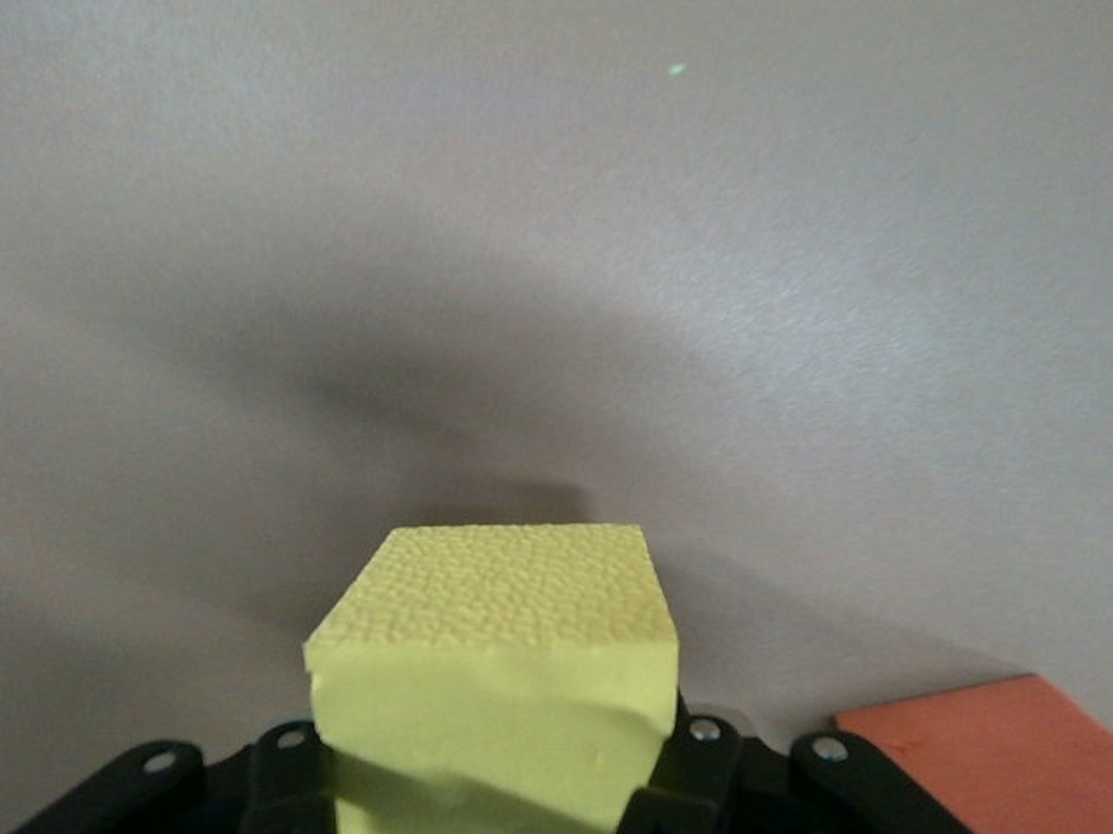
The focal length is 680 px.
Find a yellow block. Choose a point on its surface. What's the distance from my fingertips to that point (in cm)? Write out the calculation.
Where the fingertips would meet: at (516, 664), depth ≈ 16.4 cm
Yellow block: at (493, 664), depth ≈ 10.7 cm
Forward = object depth − fingertip depth = 10.7 − 16.4 = -5.7 cm
Right of the fingertips ≈ 0.0 cm
Down from the fingertips ≈ -2.1 cm
Distance = √(forward² + right² + down²) = √((-5.7)² + 0.0² + (-2.1)²) = 6.1 cm
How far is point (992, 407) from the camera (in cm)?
18.0
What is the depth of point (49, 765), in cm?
21.7
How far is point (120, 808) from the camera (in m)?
0.09
